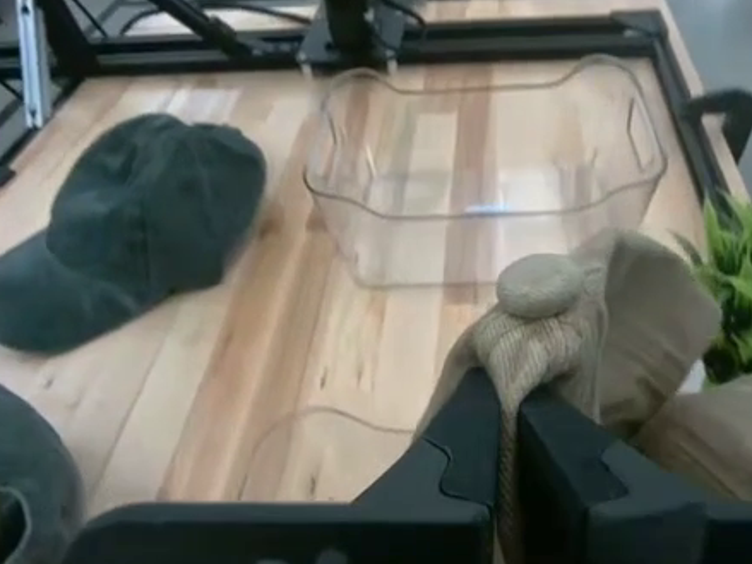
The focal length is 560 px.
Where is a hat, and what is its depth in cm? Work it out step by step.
Location: (156, 203)
Edge pixels: (26, 350), (233, 129)
Size in the image = √((233 − 26)² + (350 − 129)²) = 303 px
Actual size ≈ 24.4 cm
Distance from the camera = focal length × actual size / size in the image = 560 × 24.4 / 303 = 45.1 cm
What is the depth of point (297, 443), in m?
0.378
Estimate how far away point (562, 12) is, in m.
0.727
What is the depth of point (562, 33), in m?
0.688
